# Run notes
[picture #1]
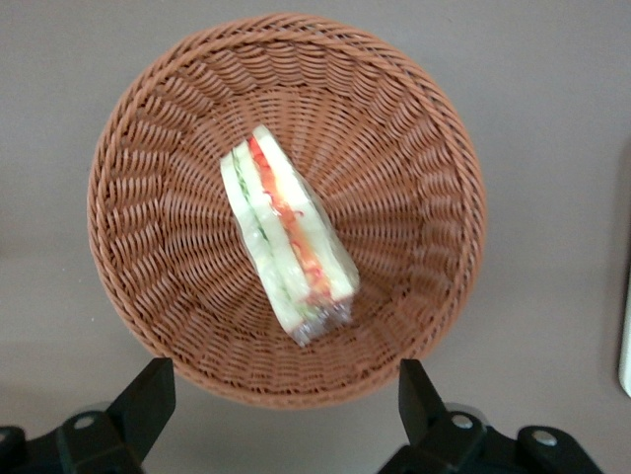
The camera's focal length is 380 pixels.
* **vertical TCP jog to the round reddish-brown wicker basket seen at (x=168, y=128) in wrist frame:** Up 11.6 centimetres.
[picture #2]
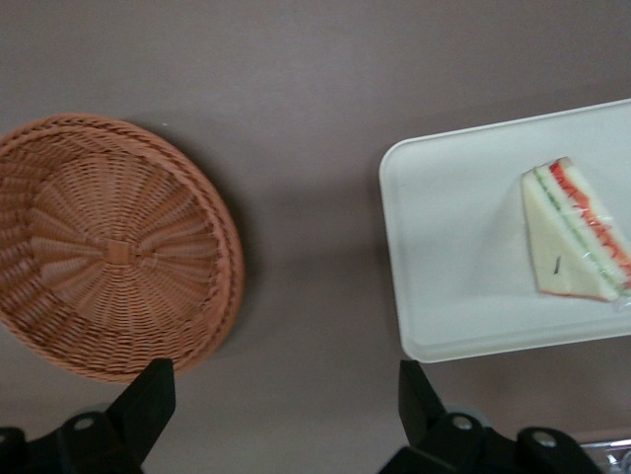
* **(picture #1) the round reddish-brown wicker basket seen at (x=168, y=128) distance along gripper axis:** 15.3 centimetres.
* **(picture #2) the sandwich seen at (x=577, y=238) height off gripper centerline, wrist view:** Up 2.3 centimetres.
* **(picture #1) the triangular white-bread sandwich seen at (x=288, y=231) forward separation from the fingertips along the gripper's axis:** 8.3 centimetres.
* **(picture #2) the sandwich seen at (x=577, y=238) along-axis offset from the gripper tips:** 19.9 centimetres.
